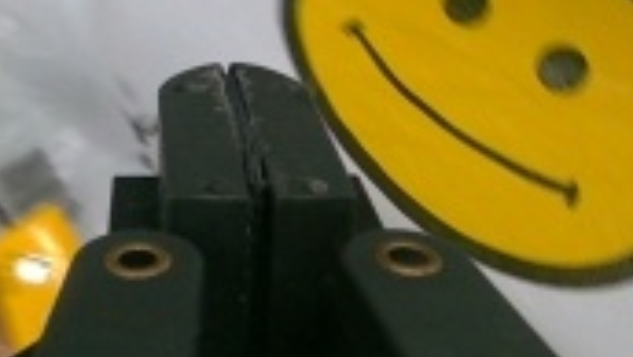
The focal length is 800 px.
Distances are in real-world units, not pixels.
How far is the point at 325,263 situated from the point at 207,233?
12mm

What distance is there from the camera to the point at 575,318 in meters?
0.276

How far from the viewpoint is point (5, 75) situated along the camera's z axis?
11.49 inches

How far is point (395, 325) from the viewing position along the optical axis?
0.214 feet

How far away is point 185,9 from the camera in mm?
318

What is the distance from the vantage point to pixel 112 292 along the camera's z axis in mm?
67

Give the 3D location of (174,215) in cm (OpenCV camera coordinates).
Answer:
(-1.4, 0.4, 8.0)

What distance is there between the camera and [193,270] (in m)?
0.071

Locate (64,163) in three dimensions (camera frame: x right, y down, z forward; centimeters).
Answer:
(-9.0, -0.5, 27.6)

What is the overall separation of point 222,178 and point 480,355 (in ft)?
0.105

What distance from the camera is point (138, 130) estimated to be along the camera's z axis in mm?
287

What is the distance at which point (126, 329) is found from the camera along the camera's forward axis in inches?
2.47

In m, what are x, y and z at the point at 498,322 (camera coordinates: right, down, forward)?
(0.014, 0.011, 0.067)

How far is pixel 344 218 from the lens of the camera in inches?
3.14
